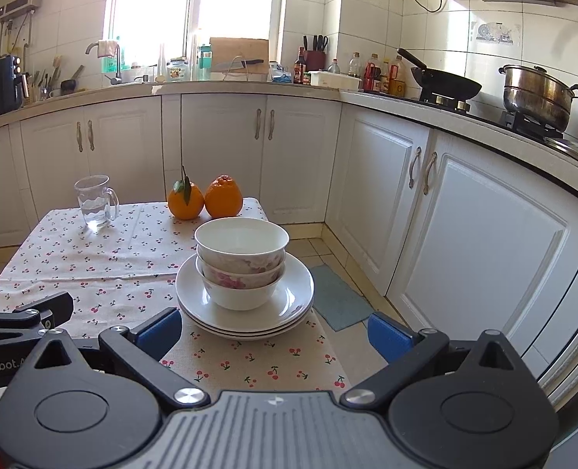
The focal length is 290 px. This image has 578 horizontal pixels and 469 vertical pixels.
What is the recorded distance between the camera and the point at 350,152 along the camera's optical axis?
129.6cm

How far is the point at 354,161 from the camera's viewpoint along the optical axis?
127.3cm

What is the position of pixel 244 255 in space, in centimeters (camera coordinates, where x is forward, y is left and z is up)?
(29.8, 4.6, -2.1)

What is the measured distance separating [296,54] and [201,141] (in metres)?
0.895

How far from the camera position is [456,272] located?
0.762 m

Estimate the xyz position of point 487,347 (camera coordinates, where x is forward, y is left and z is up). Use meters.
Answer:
(0.070, -0.063, -0.034)

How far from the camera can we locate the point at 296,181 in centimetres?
146.4

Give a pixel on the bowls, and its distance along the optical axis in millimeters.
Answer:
(242, 266), 305 millimeters

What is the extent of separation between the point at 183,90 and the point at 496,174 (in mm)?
1159

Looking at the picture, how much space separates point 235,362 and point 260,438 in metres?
0.295

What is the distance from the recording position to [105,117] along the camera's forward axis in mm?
1015

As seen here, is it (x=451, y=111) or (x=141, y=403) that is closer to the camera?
(x=141, y=403)

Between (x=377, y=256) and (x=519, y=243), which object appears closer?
(x=519, y=243)

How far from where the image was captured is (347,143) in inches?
51.58

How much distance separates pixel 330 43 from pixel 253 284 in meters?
1.655

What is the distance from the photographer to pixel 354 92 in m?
1.118

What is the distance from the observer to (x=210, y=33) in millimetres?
1425

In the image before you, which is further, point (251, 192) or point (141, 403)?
point (251, 192)
